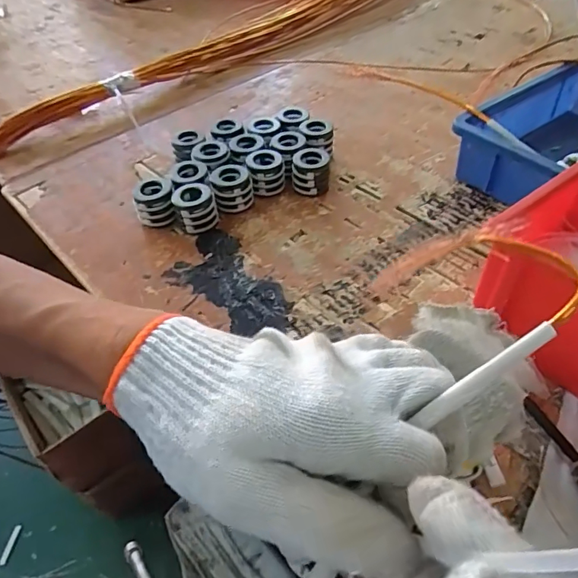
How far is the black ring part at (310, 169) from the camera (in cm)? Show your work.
Edge pixels: (310, 147), (310, 197)
True span ≈ 6.3 cm
Span in the image = 197 − 147 = 50 px
Focal length ≈ 470 px
Depth = focal length × true span ÷ span in the image = 470 × 6.3 ÷ 50 = 59.2 cm
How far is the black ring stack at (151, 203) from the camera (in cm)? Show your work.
Edge pixels: (154, 178), (154, 227)
True span ≈ 5.9 cm
Span in the image = 227 − 178 = 49 px
Depth = focal length × true span ÷ span in the image = 470 × 5.9 ÷ 49 = 56.6 cm
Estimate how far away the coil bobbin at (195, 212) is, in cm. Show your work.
Edge pixels: (188, 184), (203, 232)
True span ≈ 6.0 cm
Span in the image = √((203 − 188)² + (232 − 184)²) = 50 px
Depth = focal length × true span ÷ span in the image = 470 × 6.0 ÷ 50 = 56.4 cm
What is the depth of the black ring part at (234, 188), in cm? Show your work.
Edge pixels: (231, 164), (231, 213)
True span ≈ 6.0 cm
Span in the image = 213 − 164 = 49 px
Depth = focal length × true span ÷ span in the image = 470 × 6.0 ÷ 49 = 57.6 cm
